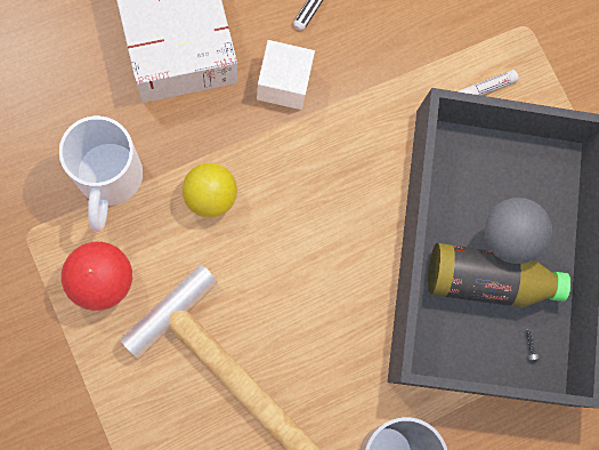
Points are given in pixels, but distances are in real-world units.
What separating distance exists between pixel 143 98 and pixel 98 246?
6.81 inches

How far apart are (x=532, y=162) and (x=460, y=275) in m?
0.176

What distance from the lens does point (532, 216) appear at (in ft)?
2.702

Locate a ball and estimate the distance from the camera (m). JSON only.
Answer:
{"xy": [209, 190], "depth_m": 0.854}

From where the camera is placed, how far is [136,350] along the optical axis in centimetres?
85.1

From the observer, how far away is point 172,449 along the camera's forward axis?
33.84 inches

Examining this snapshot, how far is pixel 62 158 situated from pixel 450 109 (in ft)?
1.309

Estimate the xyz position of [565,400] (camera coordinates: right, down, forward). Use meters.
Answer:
(0.258, 0.170, 0.822)

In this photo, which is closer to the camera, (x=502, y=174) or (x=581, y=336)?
(x=581, y=336)

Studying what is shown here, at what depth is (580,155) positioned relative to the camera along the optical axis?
37.26 inches

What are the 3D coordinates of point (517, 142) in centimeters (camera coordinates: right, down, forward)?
(24.4, -9.2, 94.4)

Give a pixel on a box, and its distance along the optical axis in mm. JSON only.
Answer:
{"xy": [172, 15], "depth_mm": 881}

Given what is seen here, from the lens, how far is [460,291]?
864 mm

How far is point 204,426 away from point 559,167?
1.561ft

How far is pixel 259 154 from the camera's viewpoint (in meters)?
0.923

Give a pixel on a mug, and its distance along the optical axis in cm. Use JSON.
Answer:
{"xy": [100, 161], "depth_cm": 90.4}

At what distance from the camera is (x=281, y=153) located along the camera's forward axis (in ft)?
3.033

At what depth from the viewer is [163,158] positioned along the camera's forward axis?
91.5 cm
